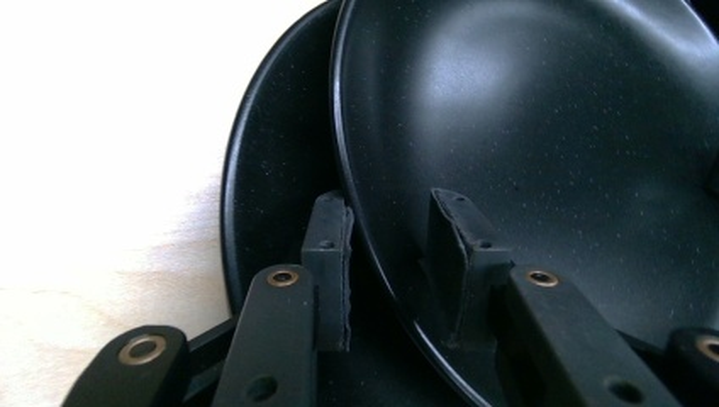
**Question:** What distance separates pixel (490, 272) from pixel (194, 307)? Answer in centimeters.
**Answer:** About 8.8 cm.

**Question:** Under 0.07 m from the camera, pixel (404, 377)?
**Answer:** Nope.

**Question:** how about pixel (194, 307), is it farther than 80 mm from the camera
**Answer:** Yep.

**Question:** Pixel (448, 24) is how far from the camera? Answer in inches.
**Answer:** About 5.8 in.

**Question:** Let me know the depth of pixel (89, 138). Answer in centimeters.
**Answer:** About 11.6 cm.

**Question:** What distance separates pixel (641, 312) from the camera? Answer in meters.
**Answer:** About 0.137 m.

